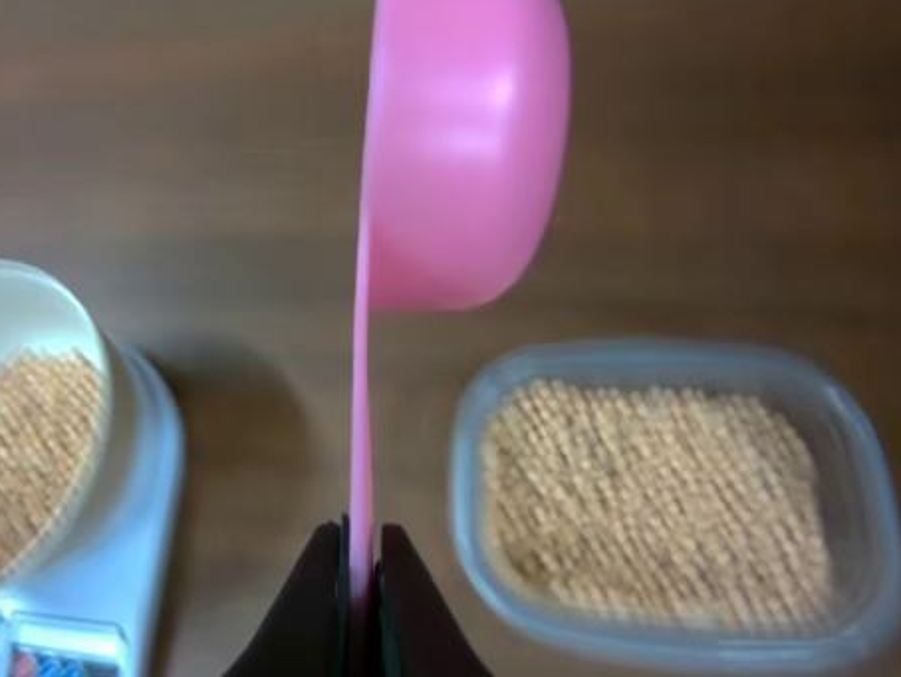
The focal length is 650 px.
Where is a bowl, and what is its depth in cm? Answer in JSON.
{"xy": [759, 372], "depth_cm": 26.4}
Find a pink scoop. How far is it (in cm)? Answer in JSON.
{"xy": [469, 84], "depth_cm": 10.1}
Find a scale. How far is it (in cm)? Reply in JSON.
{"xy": [62, 626], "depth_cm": 33.3}
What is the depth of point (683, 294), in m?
0.353
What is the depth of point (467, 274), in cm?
11.4
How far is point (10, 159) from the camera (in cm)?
50.5
